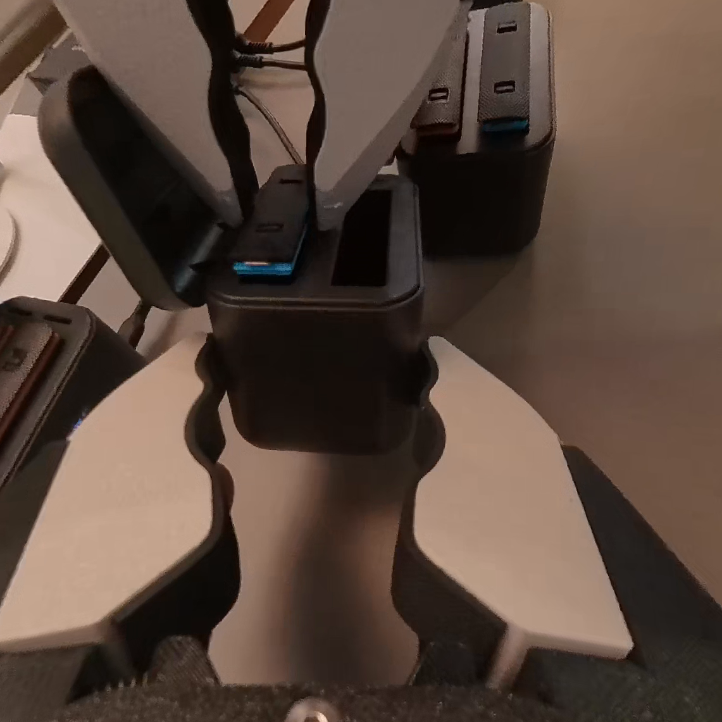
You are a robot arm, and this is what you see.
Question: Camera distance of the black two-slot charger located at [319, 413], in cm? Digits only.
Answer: 12

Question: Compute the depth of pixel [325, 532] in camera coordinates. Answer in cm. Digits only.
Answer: 16

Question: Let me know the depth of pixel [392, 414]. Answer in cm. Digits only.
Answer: 12

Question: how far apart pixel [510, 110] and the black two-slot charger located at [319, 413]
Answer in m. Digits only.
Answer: 0.11

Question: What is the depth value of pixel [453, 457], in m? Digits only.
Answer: 0.09

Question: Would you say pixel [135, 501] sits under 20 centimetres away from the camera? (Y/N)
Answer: Y

